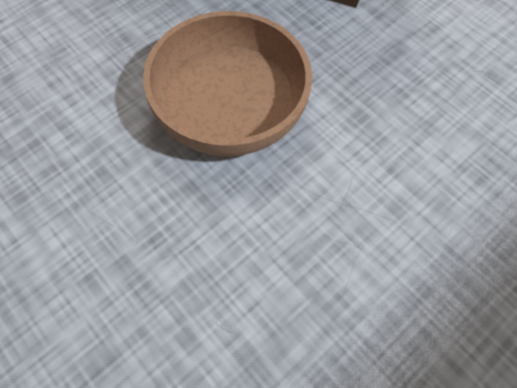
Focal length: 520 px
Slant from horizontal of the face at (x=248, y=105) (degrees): 0 degrees
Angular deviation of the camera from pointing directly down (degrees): 26 degrees
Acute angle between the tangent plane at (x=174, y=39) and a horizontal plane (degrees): 85 degrees
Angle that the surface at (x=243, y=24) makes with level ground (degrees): 85 degrees
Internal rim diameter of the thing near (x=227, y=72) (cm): 8.6 cm
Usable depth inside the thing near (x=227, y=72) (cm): 2.0 cm
